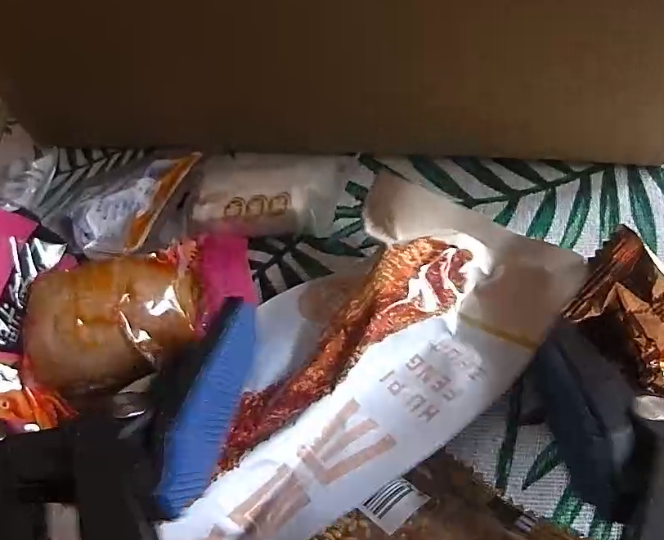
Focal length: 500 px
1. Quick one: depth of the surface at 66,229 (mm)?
168
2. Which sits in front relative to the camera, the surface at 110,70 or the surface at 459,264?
surface at 459,264
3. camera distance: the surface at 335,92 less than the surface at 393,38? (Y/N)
N
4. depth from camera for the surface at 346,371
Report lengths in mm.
104
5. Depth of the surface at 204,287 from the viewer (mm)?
135
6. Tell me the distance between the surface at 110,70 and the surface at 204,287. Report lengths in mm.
97
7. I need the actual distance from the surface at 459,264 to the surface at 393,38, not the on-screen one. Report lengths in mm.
61
